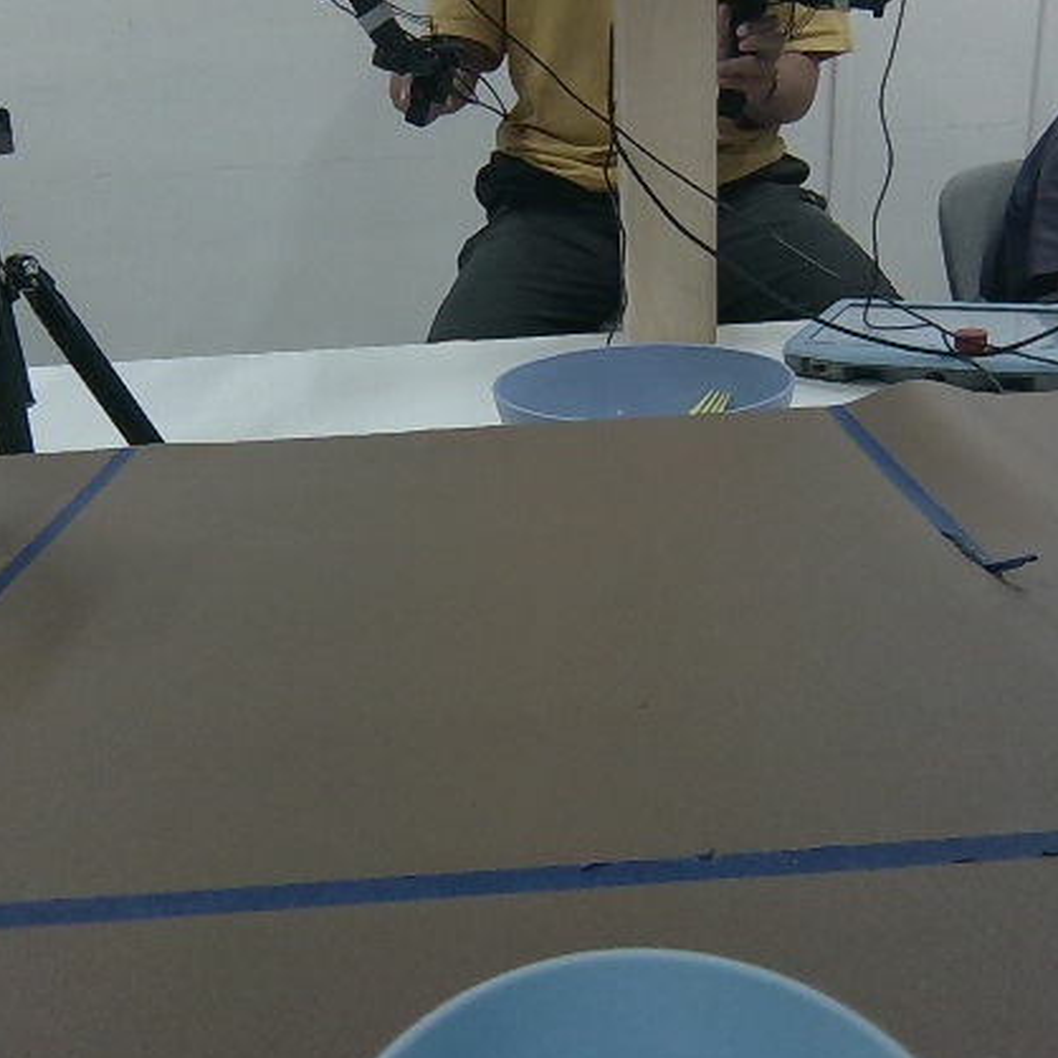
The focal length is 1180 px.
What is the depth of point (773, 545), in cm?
49.4
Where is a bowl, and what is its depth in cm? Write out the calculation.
Pixel: (603, 380)
Edges: (494, 388), (790, 372)
Span in the image = √((790 − 494)² + (388 − 372)²) = 296 px
Real span ≈ 19.7 cm
Distance = focal length × real span ÷ span in the image = 1180 × 19.7 ÷ 296 = 78.5 cm
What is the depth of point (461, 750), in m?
0.362
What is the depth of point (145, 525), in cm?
55.3
